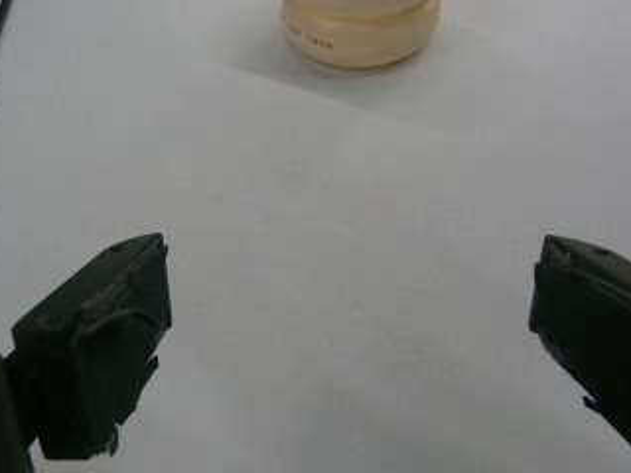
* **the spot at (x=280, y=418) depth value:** 0.157 meters.
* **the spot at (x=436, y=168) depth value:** 0.221 meters.
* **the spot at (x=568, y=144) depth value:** 0.226 meters.
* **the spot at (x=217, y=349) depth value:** 0.172 meters.
